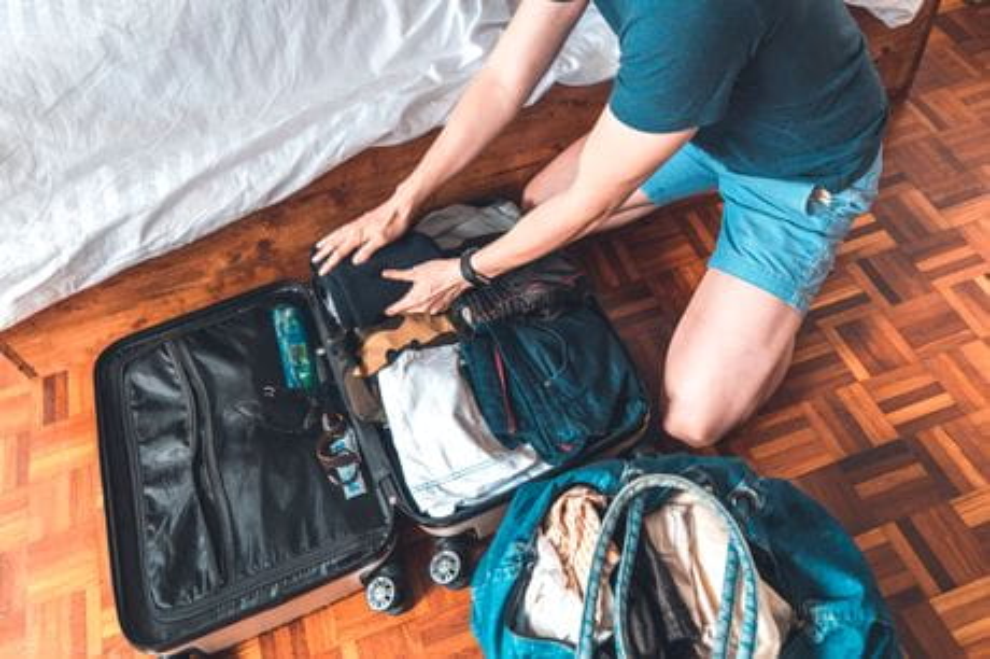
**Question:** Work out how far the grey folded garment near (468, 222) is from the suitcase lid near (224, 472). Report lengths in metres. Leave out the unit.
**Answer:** 0.59

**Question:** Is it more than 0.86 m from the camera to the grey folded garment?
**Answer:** Yes

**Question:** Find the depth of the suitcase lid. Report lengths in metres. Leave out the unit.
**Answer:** 1.79

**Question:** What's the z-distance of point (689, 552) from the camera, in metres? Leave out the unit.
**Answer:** 1.56

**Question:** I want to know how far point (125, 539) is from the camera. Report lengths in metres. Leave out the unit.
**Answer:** 1.76

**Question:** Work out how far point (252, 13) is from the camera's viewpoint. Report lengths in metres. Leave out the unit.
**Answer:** 1.79

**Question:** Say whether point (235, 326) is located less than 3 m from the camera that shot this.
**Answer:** Yes

